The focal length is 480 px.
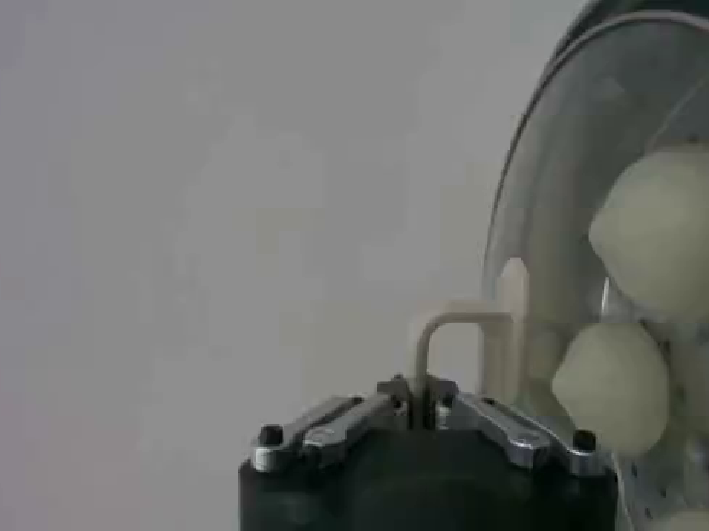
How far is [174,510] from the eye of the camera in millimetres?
546

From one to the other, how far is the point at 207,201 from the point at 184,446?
0.27m

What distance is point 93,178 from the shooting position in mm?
516

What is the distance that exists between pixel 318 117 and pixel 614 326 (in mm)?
358

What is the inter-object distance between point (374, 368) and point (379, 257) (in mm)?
122

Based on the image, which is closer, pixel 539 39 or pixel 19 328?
pixel 539 39

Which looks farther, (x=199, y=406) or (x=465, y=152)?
(x=199, y=406)

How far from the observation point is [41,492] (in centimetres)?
55.3

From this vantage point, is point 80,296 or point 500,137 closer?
point 500,137

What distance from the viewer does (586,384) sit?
0.25 meters

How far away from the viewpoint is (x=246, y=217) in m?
0.51

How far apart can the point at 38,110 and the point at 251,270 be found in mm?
270

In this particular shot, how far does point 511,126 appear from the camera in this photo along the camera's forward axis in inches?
19.26

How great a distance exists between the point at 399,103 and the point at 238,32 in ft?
0.58

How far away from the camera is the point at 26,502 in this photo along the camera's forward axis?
55.3 centimetres

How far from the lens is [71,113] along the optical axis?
20.09 inches

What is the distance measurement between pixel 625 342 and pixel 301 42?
0.42 metres

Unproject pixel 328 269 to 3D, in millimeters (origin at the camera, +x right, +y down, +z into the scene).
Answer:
(-26, 4, 515)

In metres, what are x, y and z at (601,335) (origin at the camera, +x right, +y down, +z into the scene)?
(0.140, 0.040, 0.259)

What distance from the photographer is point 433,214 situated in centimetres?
50.3

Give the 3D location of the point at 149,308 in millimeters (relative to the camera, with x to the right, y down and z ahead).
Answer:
(-218, 46, 528)
